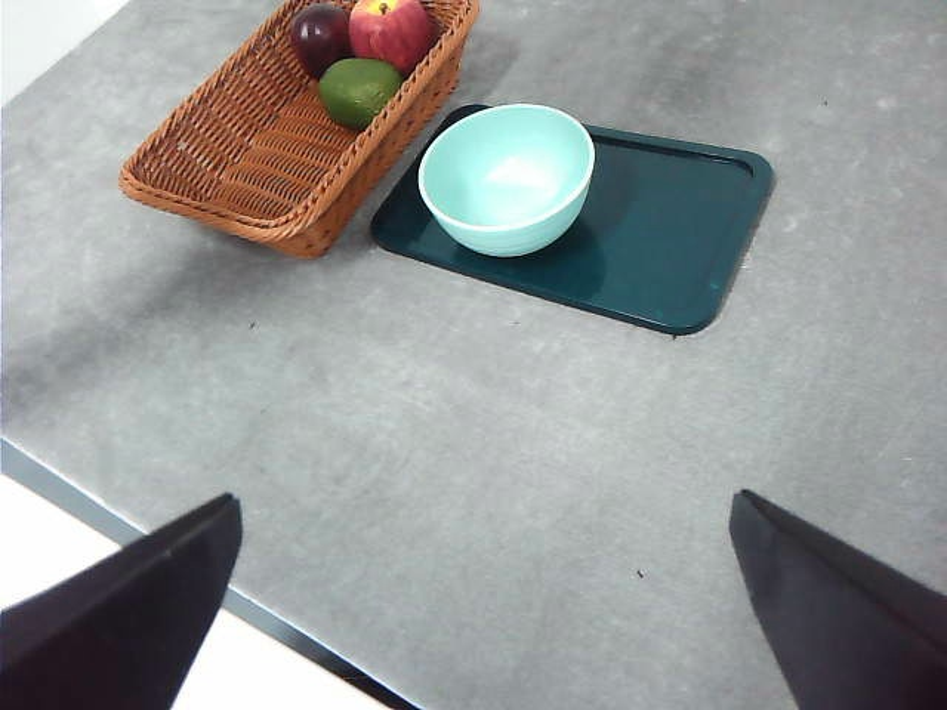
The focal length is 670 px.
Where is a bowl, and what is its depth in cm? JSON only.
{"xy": [506, 176], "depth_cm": 50.3}
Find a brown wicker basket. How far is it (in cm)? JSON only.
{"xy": [283, 148], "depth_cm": 59.1}
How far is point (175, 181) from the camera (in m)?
0.56
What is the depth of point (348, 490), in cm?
40.8
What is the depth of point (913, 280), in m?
0.41
